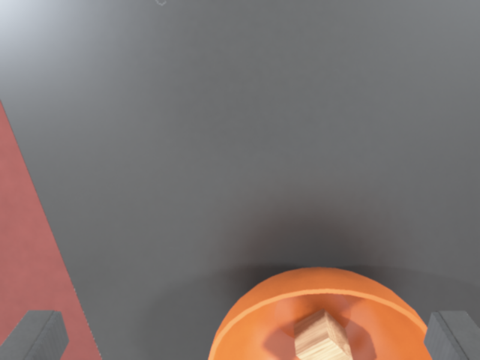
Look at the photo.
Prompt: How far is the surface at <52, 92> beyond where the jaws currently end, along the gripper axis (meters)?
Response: About 0.144m along the axis.

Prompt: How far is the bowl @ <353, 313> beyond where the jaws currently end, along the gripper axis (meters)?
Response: About 0.131m along the axis.

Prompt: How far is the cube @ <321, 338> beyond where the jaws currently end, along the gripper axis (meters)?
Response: About 0.108m along the axis.

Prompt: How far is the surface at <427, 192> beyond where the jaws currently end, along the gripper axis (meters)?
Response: About 0.133m along the axis.

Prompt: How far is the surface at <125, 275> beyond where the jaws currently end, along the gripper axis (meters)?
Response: About 0.145m along the axis.

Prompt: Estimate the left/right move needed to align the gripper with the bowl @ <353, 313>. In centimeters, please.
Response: Just about 8.2cm to the right.

